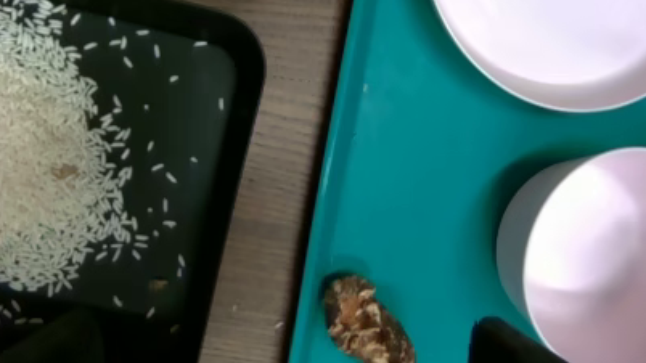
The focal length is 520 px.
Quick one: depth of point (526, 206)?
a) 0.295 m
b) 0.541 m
a
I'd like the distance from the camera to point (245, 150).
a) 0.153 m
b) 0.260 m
b
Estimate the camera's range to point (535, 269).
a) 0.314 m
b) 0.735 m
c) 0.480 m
a
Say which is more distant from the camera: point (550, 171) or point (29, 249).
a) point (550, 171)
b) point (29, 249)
a
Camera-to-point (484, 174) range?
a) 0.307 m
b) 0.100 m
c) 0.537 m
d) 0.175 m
a
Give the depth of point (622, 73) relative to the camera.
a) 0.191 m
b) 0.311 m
b
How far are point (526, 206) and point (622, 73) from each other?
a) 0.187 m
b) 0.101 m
b
